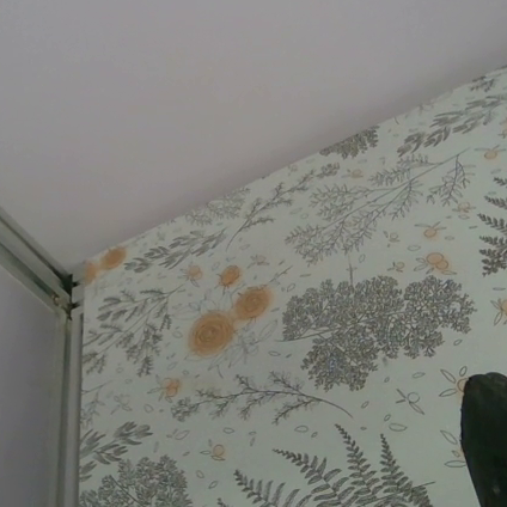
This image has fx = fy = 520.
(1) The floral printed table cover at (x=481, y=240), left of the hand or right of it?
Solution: right
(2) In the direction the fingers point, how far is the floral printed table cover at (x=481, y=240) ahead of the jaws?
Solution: ~10.0 inches
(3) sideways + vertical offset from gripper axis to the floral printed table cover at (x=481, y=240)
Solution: right by 7.5 inches, down by 3.8 inches
